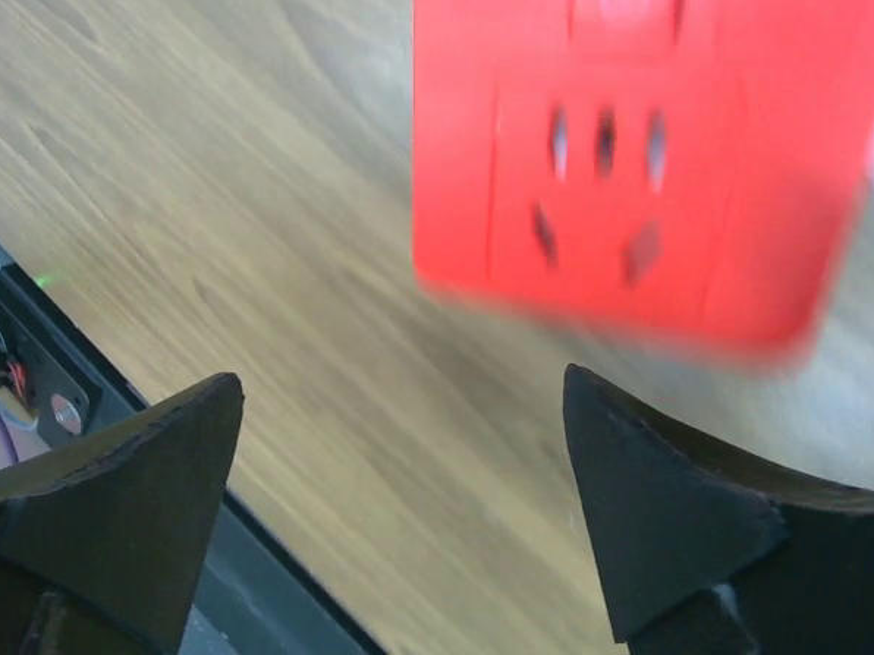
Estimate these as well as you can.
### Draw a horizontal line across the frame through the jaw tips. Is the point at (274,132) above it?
yes

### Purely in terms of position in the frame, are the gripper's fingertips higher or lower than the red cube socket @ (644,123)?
lower

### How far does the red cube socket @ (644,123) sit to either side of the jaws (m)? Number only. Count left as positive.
-0.033

